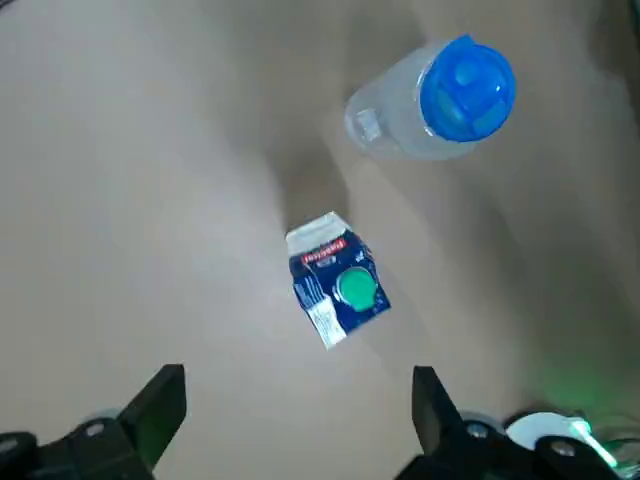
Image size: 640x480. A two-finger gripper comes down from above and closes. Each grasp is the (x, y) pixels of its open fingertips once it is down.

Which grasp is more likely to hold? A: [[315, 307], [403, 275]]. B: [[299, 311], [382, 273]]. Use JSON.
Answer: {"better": "B", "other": "finger_hits_object"}

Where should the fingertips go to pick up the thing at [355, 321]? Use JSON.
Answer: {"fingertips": [[295, 304], [381, 263]]}

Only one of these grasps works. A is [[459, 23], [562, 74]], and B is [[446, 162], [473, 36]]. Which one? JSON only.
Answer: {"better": "B", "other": "slips"}

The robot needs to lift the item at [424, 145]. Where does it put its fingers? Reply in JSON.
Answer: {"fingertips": [[434, 34], [454, 161]]}

